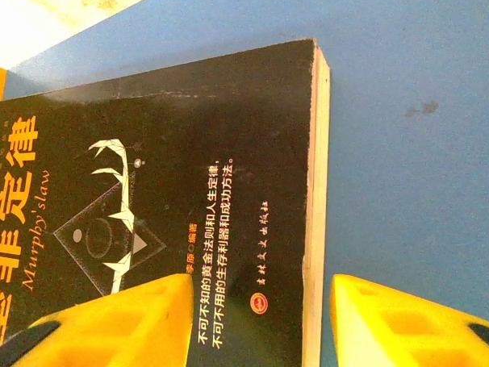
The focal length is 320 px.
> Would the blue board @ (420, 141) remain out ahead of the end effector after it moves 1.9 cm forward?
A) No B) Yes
B
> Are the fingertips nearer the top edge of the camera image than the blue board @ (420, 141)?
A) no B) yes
A
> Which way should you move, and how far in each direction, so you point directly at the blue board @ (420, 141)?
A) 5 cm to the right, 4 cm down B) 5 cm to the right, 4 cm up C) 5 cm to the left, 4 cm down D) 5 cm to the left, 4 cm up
B
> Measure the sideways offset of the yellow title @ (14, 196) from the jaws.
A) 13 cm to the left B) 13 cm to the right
A
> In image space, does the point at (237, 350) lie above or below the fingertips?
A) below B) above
A
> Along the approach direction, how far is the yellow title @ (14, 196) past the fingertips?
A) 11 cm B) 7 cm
B
